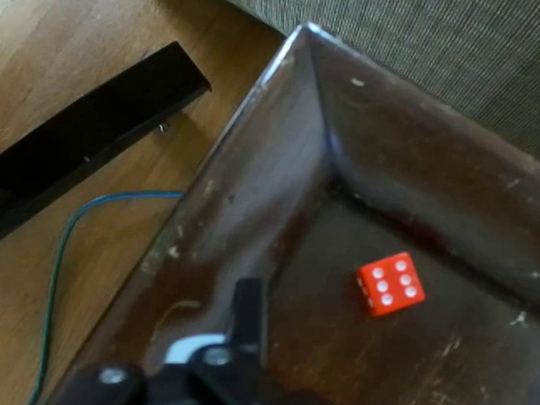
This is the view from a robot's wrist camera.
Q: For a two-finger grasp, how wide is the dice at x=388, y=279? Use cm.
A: 1.6 centimetres
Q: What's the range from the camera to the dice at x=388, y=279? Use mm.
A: 184 millimetres
